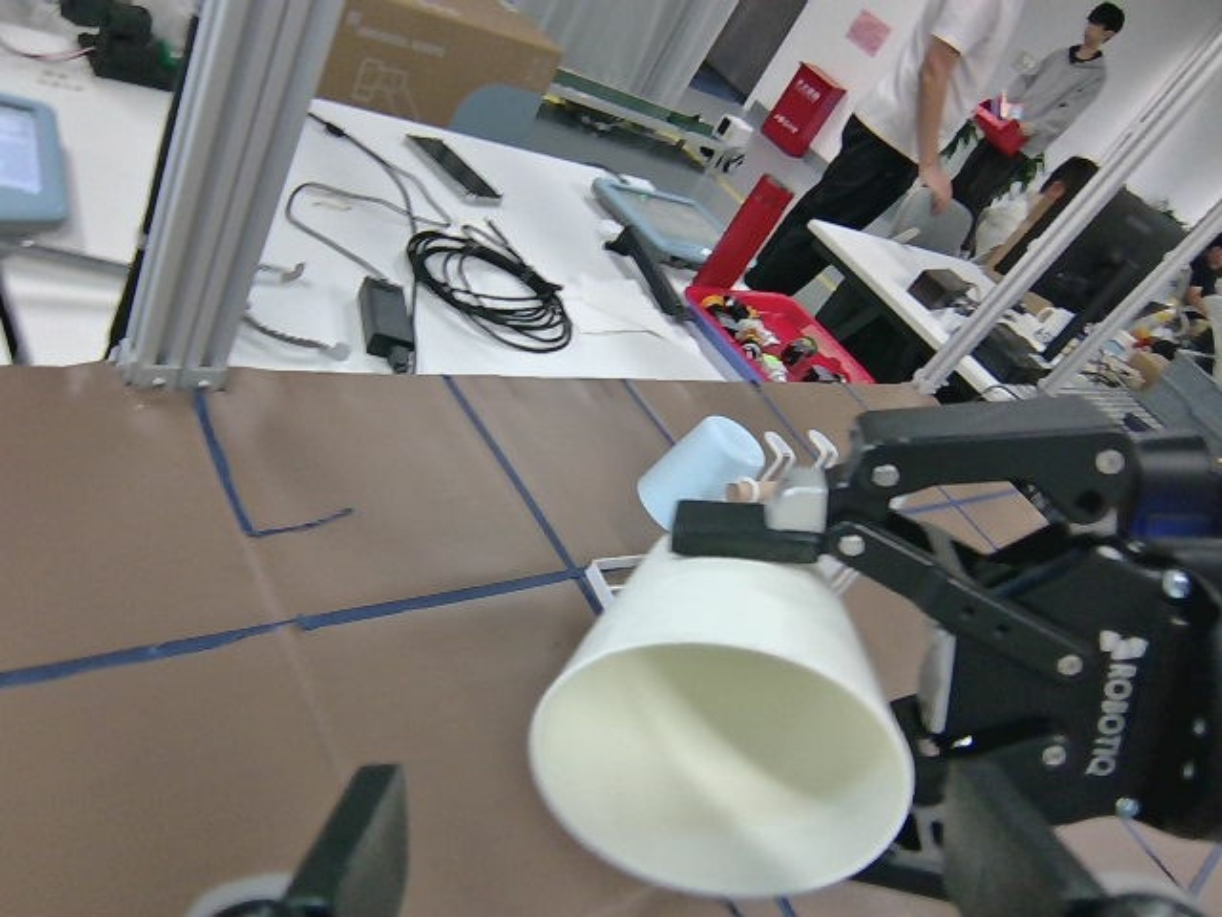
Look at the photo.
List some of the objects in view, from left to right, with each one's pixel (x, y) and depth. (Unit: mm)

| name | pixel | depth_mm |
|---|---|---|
| blue-gray tablet | [33, 190] | 782 |
| black power adapter | [388, 323] | 924 |
| black smartphone | [459, 174] | 1329 |
| coiled black cable | [537, 323] | 1136 |
| blue-gray tablet | [678, 228] | 1592 |
| red box | [783, 316] | 1563 |

